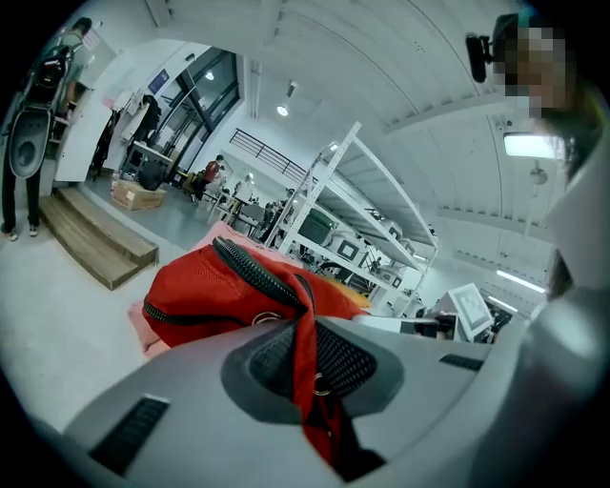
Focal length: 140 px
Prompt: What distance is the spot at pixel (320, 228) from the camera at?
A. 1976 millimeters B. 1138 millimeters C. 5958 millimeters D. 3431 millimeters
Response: B

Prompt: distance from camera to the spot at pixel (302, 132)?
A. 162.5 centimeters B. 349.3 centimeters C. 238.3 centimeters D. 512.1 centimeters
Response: D

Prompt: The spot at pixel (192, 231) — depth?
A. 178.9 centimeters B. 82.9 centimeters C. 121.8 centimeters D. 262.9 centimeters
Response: A

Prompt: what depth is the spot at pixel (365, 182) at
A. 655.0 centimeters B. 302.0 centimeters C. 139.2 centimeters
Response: C

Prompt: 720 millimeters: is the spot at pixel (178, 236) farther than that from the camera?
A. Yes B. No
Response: A

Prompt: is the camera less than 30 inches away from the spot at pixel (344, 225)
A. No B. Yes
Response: A

